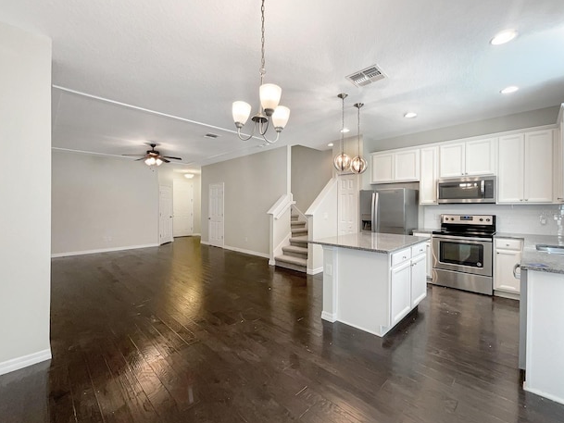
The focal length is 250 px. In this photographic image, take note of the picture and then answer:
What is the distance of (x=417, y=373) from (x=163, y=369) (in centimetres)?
209

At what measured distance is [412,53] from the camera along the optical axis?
247cm

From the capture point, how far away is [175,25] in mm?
2055

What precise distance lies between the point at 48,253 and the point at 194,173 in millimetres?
8666

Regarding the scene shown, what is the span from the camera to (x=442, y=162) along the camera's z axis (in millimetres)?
4503

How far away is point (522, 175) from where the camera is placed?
12.6 feet

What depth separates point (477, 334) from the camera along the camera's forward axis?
2710 millimetres

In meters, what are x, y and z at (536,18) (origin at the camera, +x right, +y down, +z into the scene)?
(1.98, -1.51, 2.02)

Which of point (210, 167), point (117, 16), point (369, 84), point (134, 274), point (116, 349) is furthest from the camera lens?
point (210, 167)

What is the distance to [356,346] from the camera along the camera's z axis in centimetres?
246

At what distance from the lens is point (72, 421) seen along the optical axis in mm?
1544

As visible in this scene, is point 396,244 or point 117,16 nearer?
point 117,16

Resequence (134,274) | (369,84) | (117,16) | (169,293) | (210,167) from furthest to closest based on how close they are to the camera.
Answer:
(210,167), (134,274), (169,293), (369,84), (117,16)

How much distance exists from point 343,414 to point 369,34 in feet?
9.58

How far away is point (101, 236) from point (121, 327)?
5.49m

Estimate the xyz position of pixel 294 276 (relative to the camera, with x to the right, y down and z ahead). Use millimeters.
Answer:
(242, 1269, 4904)

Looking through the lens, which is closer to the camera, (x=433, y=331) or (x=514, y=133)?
(x=433, y=331)

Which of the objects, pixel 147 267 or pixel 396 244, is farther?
pixel 147 267

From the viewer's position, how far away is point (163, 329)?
2.75 m

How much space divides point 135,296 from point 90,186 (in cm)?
490

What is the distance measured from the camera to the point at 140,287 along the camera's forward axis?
4.11 m

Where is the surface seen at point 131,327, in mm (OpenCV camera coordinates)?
(-1711, 1309, 2789)

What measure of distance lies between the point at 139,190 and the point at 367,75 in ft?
24.5
